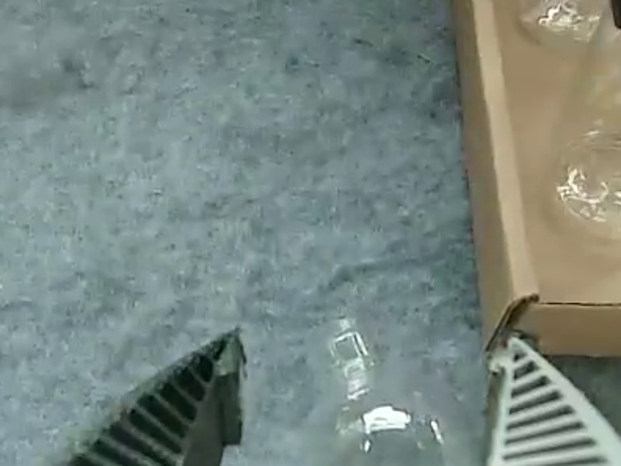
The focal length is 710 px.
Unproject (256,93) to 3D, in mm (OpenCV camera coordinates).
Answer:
(-18, -46, 236)

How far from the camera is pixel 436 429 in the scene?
18.6cm

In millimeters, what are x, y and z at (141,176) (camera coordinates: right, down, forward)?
(-54, -18, 225)

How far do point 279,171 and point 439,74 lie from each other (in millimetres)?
61

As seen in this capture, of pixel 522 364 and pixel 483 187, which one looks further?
pixel 483 187

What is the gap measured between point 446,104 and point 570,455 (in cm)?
15.1

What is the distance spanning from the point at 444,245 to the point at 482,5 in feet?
0.215

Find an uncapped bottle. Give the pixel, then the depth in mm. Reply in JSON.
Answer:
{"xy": [389, 444], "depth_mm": 185}

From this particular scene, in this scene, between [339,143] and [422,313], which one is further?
[339,143]

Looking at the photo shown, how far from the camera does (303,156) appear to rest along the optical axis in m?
0.224

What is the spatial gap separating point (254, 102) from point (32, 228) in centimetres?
8.3

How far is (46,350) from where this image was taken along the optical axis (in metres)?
0.202

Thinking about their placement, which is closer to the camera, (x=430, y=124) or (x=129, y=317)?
(x=129, y=317)

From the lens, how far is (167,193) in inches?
8.72

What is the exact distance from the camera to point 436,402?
18.9 centimetres

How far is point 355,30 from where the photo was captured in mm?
245

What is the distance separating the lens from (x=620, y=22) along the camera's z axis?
0.428 feet

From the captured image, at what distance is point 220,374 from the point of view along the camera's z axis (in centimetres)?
11.8
